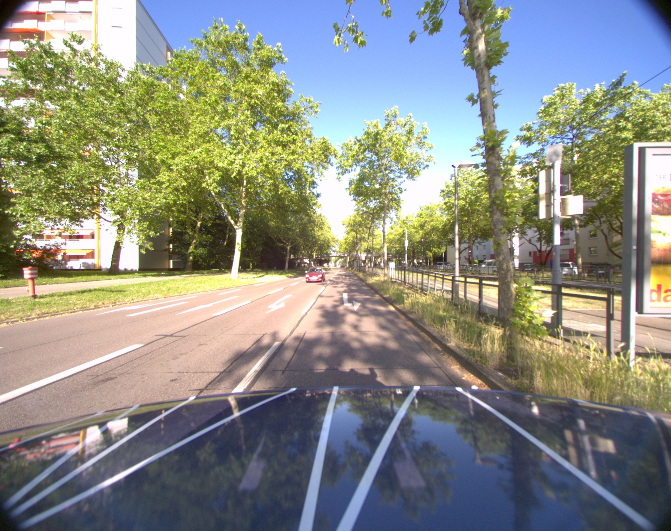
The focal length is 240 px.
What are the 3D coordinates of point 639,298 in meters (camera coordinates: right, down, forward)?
(3.44, 0.38, 2.71)

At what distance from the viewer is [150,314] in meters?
9.03

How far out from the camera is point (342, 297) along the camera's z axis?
12304 mm

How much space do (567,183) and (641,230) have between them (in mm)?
2897

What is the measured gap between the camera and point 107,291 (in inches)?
481

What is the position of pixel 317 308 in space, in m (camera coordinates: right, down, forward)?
(-0.72, 1.69, 9.48)

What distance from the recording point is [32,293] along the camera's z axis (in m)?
11.4

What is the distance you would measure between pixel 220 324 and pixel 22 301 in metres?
8.87

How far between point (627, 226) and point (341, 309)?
7.41 meters

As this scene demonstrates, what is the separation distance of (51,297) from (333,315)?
1253cm

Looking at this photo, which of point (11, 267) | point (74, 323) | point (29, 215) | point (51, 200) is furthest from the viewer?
point (51, 200)

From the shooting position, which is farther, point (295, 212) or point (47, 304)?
point (295, 212)

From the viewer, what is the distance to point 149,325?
738cm

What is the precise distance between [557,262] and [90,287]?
20.7 metres

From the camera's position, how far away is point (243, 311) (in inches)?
368

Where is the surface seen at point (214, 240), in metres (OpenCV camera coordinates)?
(-19.13, -3.97, 37.65)

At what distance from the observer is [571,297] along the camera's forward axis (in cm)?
350

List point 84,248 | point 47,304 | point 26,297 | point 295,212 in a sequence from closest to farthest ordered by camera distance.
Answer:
point 47,304 < point 26,297 < point 295,212 < point 84,248

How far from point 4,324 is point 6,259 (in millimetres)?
11639

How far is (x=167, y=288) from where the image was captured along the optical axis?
48.2 ft

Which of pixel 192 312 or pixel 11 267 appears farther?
pixel 11 267

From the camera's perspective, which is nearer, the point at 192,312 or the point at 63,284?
the point at 192,312

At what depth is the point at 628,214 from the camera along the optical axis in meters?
2.72
